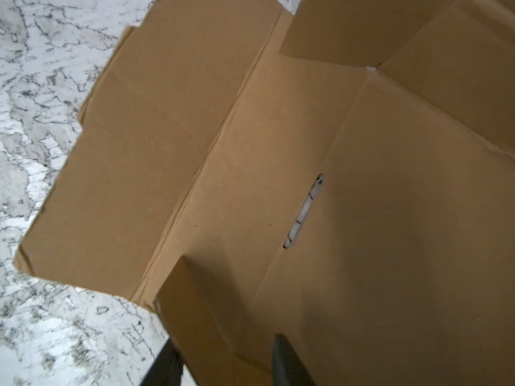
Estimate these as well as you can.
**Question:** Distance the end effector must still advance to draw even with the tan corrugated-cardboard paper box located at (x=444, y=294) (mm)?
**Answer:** 45

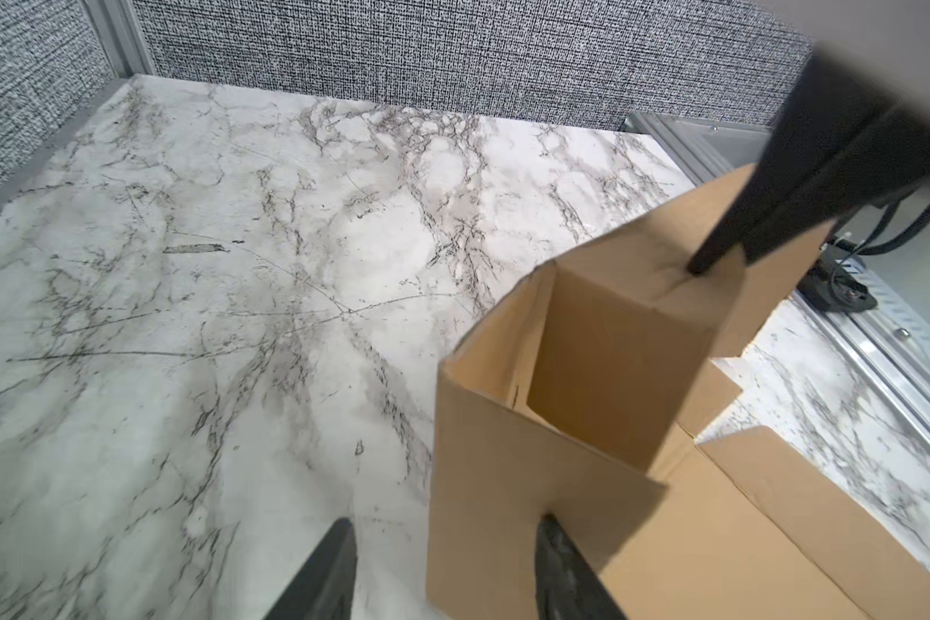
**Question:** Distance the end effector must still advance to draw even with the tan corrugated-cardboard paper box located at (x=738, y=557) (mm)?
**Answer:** 72

